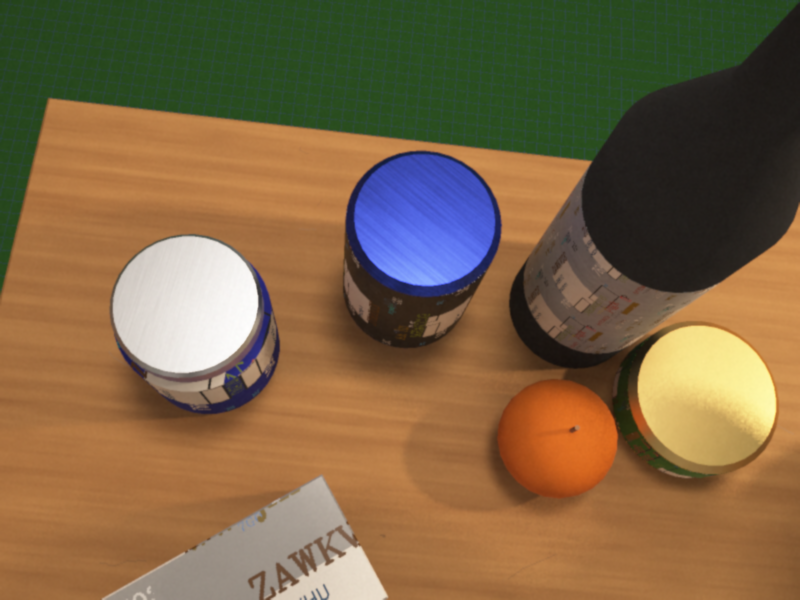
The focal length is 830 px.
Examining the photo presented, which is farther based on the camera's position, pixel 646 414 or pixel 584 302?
pixel 646 414

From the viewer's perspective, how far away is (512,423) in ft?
1.402

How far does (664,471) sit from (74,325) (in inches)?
13.49

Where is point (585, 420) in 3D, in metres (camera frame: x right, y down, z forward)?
(0.094, 0.061, 0.417)

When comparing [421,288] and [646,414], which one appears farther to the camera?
[646,414]

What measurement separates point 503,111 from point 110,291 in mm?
1032

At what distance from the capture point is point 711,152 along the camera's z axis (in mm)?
275

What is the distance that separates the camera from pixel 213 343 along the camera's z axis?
0.376 metres

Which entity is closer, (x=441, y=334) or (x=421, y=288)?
(x=421, y=288)

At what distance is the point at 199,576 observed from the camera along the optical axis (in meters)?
0.368

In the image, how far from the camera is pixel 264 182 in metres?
0.503

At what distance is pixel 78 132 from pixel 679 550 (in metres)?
0.428

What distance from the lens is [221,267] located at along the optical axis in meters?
0.387

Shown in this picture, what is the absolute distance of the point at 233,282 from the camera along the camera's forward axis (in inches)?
15.17

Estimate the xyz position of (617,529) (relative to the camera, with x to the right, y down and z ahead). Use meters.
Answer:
(0.121, 0.128, 0.459)

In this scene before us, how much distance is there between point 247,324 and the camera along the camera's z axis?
380 mm

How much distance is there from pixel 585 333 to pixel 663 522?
5.07 inches

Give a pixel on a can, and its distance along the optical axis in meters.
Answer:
(695, 400), 0.448 meters
